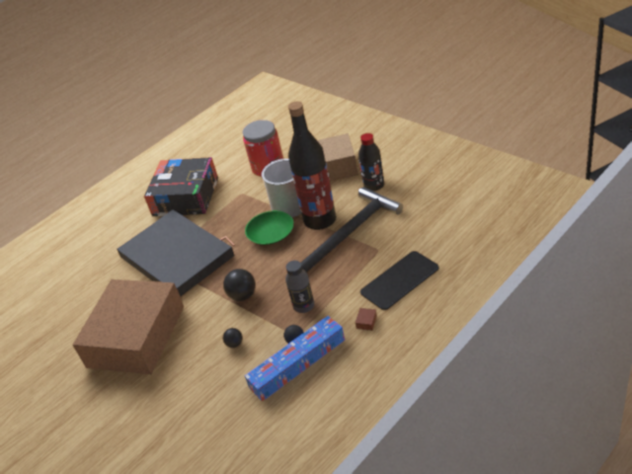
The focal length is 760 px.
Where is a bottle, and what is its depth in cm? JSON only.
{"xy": [310, 173], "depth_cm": 157.2}
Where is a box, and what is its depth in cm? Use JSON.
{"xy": [294, 357], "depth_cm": 136.8}
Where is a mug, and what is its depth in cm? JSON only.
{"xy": [280, 192], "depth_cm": 167.5}
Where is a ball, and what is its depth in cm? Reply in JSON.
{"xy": [232, 338], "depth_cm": 143.4}
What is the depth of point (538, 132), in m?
3.29
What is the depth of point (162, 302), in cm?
148.2
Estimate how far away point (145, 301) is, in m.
1.49
